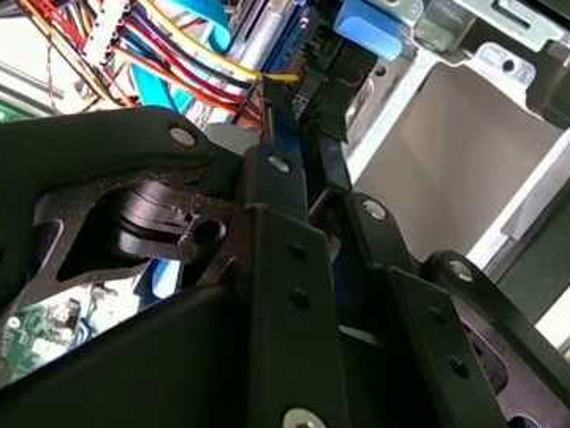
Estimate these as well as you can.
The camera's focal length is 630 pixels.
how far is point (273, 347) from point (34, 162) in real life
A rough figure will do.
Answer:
approximately 0.04 metres
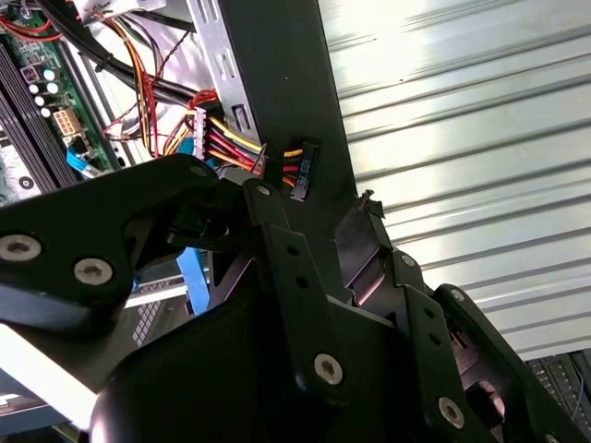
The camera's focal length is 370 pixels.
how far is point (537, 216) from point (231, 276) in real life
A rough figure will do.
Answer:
approximately 0.39 metres
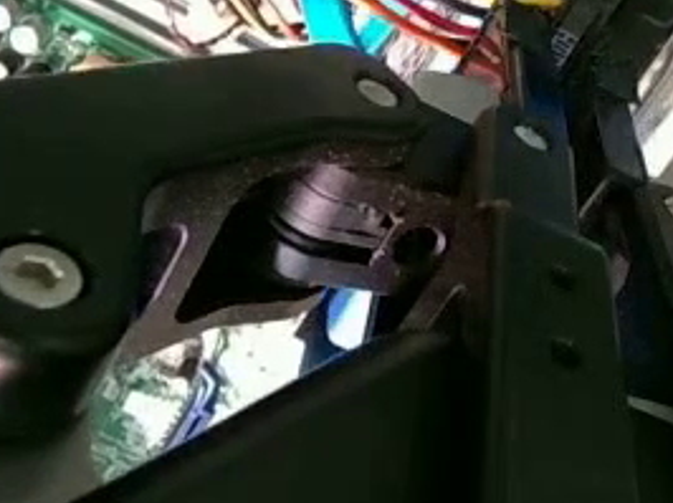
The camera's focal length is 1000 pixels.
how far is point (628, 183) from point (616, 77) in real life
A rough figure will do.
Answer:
approximately 0.03 metres
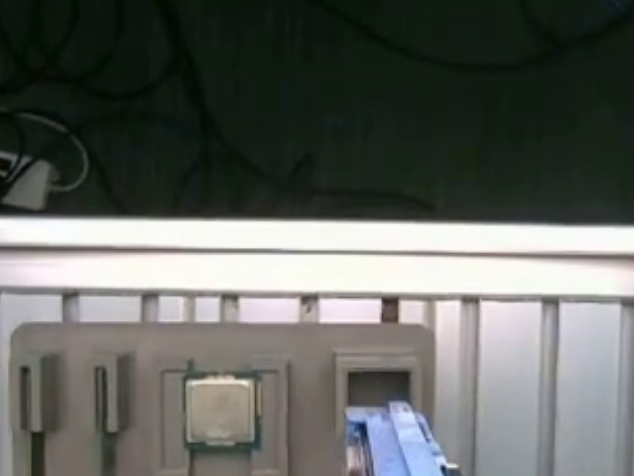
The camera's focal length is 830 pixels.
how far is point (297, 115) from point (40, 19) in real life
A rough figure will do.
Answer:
approximately 0.40 metres
